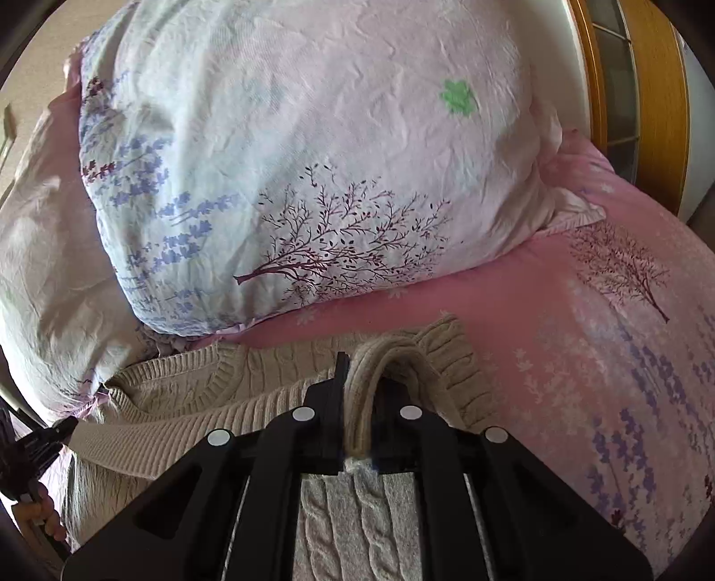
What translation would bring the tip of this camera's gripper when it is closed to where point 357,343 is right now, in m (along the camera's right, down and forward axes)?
(-0.001, -0.002, 0.048)

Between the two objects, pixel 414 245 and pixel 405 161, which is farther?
pixel 414 245

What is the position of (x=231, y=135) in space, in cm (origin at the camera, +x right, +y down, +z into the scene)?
(-7.1, -8.7, 12.6)

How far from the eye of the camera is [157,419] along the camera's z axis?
0.187m

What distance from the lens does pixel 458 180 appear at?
0.465 feet

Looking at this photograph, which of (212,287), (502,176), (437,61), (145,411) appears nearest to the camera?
(437,61)

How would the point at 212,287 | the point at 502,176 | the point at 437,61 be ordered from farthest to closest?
1. the point at 212,287
2. the point at 502,176
3. the point at 437,61

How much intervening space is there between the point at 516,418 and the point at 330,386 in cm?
10.6

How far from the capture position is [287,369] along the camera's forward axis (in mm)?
184

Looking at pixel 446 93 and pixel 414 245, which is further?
pixel 414 245

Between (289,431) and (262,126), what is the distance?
0.144 metres

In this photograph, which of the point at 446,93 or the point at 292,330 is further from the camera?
the point at 292,330

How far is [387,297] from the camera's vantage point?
21.2 cm

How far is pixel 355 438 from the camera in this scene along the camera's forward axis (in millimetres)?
73

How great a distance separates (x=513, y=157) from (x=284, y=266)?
0.553 feet

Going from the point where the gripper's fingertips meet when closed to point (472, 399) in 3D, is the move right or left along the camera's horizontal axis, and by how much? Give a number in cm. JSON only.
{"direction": "right", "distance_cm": 5.1}

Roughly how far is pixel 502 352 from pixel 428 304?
65mm

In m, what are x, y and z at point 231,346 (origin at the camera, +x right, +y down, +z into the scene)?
(-0.105, 0.047, 0.212)

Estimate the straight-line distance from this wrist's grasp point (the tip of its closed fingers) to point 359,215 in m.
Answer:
0.082

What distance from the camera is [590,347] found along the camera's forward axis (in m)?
0.123

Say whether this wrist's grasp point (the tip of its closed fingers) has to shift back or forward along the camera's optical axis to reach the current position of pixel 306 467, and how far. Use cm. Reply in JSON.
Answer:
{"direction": "back", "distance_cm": 6.6}

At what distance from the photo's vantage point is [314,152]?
0.434 ft

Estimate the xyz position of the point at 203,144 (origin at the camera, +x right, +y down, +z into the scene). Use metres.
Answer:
(-0.091, -0.086, 0.127)

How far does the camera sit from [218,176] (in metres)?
0.137

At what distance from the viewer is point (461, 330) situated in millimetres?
139

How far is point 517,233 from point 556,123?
0.131 m

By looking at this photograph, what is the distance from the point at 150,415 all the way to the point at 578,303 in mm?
378
